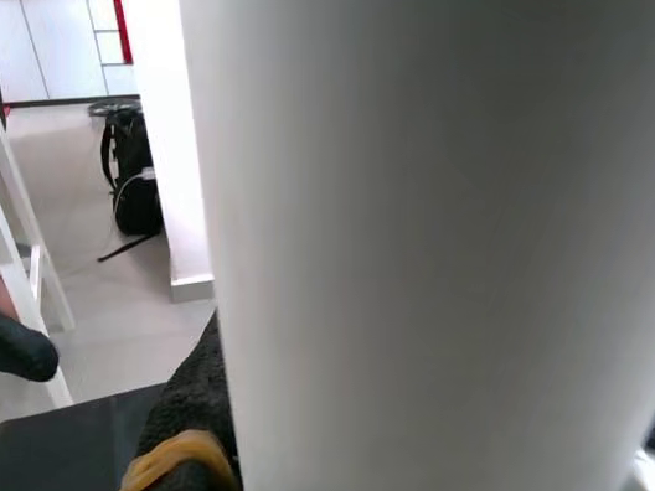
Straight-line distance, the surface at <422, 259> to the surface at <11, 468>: 0.329m.
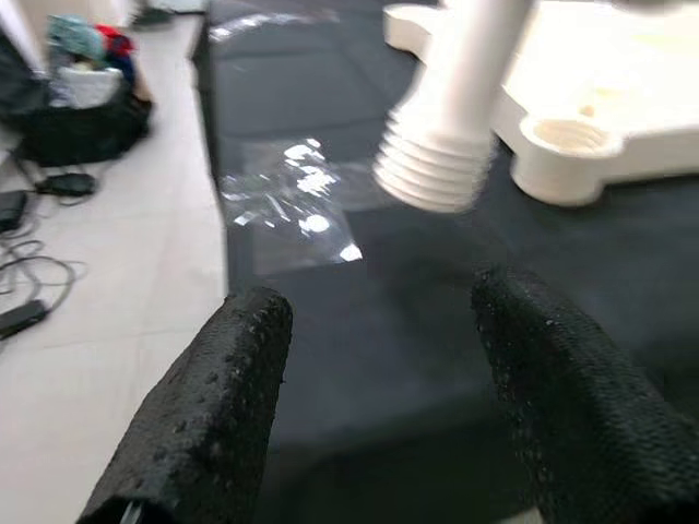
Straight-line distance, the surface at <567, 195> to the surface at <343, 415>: 0.186m.
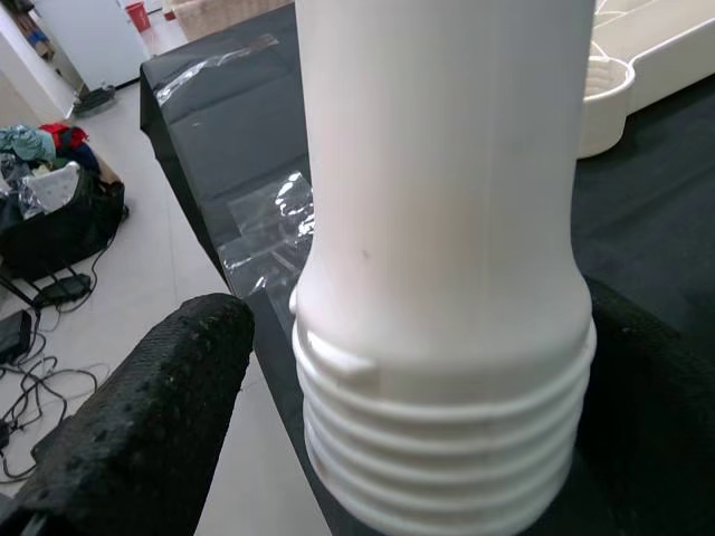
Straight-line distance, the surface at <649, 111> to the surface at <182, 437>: 0.291m.
